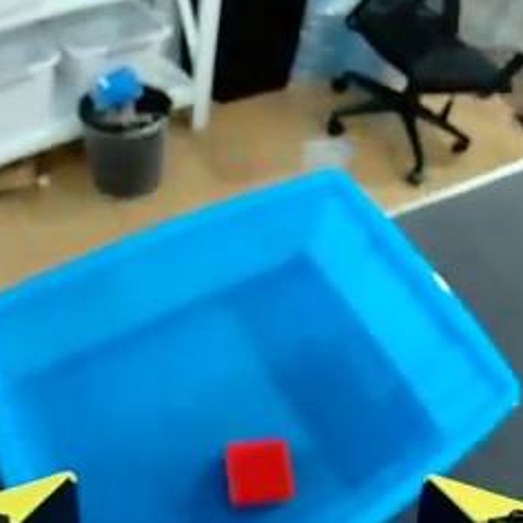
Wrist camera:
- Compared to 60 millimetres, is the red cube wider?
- No
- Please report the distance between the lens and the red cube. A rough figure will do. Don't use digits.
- Two hundred thirteen millimetres
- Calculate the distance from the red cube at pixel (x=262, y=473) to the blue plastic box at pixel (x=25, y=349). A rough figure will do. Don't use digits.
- One hundred thirty-six millimetres
